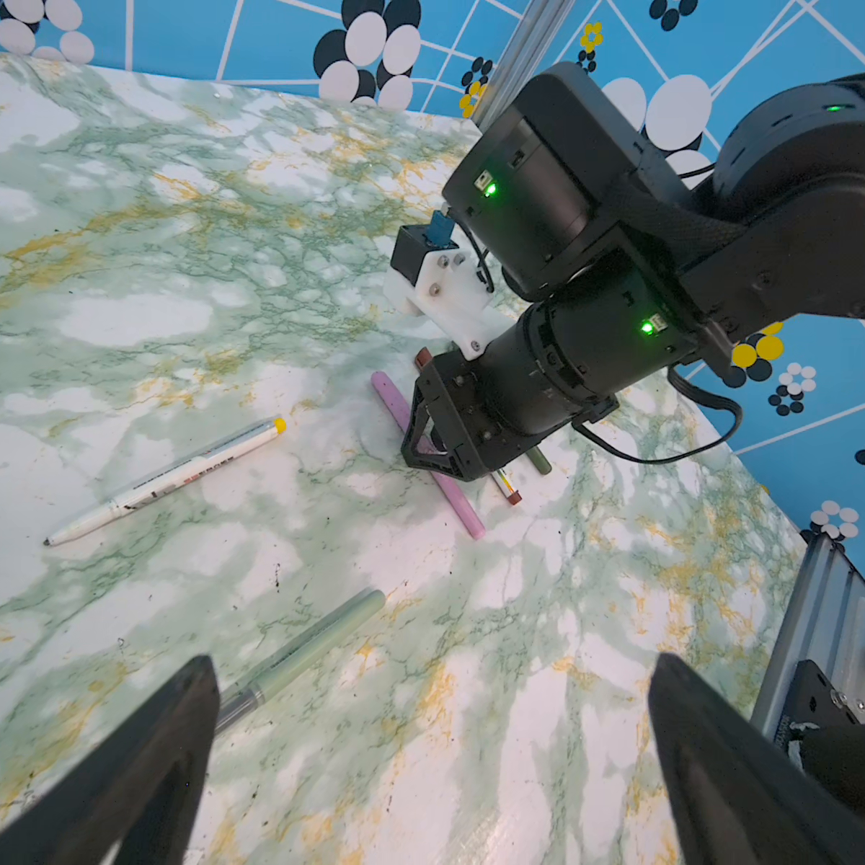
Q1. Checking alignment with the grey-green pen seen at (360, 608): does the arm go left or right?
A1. Left, no doubt.

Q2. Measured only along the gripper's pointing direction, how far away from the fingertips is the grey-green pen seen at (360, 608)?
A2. The grey-green pen seen at (360, 608) is 13.4 cm ahead.

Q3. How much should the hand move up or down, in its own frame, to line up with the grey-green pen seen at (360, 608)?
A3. For the arm to point straight at the grey-green pen seen at (360, 608), its up/down shift in the end effector's frame is 13.1 cm down.

